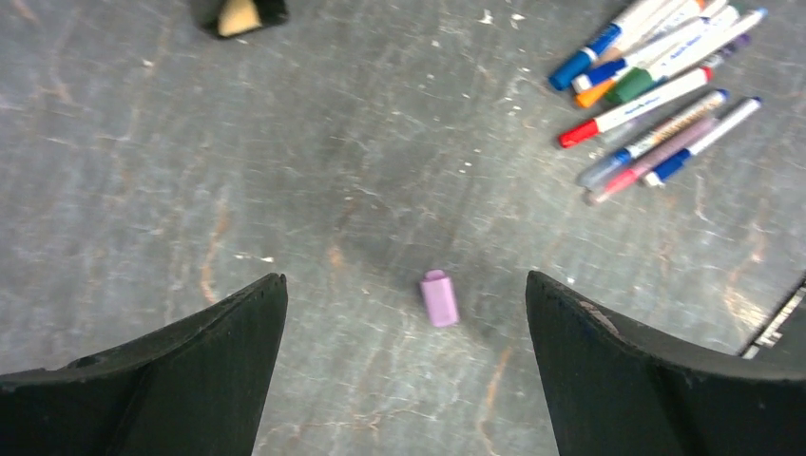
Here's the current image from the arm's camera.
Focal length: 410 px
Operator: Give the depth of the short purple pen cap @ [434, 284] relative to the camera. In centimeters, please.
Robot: 33.1 cm
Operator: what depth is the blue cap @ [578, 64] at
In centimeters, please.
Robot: 31.9 cm
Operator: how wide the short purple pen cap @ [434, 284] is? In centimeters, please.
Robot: 2.5 cm
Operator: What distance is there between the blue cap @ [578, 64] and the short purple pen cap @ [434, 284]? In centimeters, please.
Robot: 20.7 cm
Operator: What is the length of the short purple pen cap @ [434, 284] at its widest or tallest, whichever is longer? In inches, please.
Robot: 1.9 in
